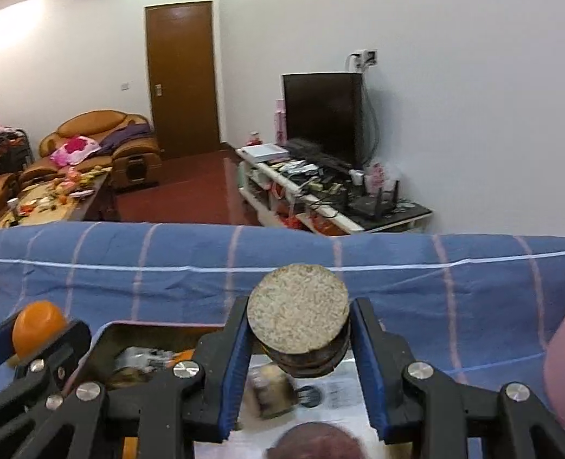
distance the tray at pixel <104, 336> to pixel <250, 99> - 328.2 centimetres
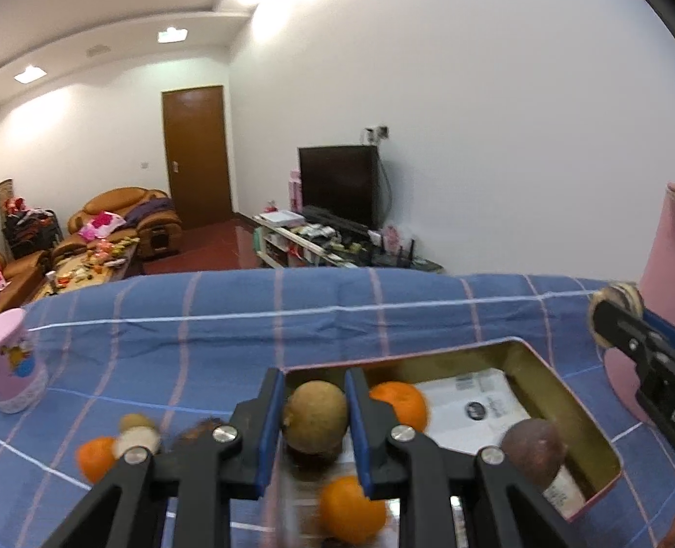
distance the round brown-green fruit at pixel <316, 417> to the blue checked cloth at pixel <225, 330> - 18.0 centimetres
